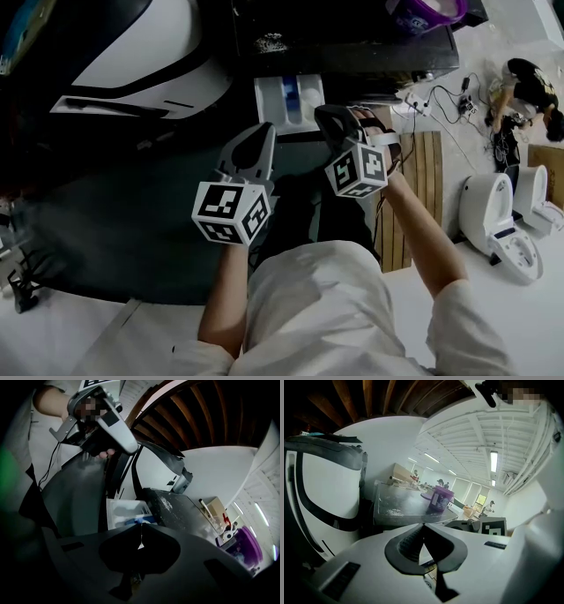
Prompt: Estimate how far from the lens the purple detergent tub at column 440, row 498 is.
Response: The purple detergent tub at column 440, row 498 sits about 0.47 m away.

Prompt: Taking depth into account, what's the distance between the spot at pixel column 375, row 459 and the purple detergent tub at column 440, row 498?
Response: It's about 1.46 m.

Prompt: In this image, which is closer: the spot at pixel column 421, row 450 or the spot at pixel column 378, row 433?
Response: It looks like the spot at pixel column 378, row 433 is nearer.

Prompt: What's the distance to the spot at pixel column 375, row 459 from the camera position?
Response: The depth is 1.12 m.

